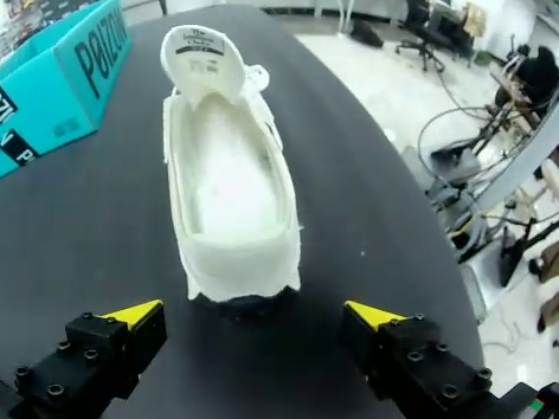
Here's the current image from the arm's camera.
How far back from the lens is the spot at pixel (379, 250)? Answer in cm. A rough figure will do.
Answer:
23 cm.
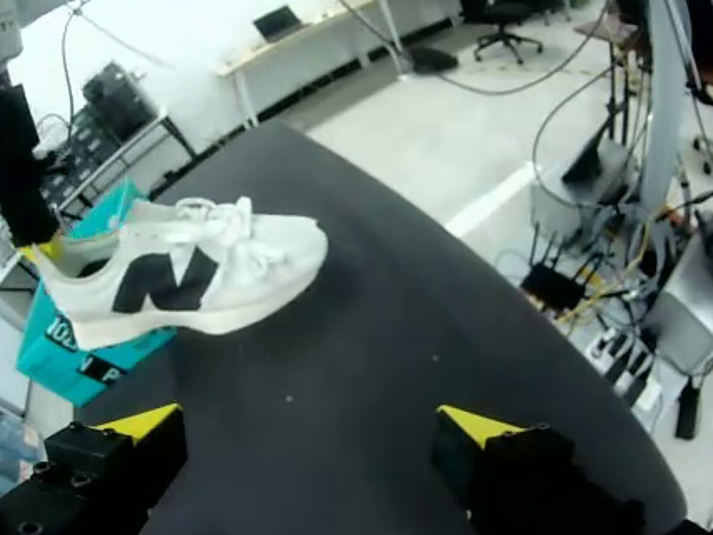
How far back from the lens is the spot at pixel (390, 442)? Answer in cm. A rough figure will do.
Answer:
30 cm.
